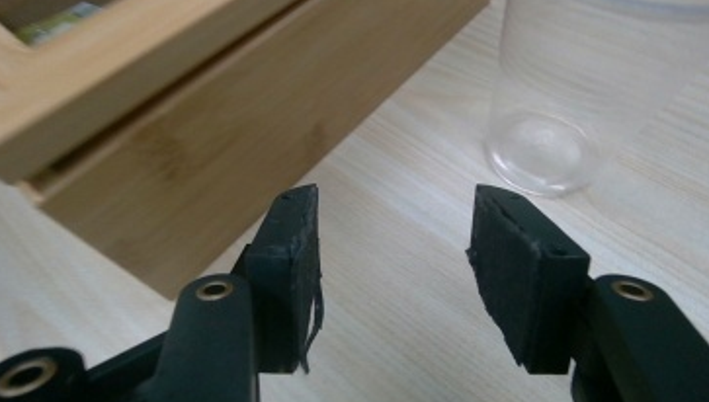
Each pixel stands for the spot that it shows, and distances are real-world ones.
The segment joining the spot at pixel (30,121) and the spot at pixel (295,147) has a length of 93 millimeters.
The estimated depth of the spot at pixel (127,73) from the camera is 98 millimeters.
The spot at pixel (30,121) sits 89 millimeters from the camera.
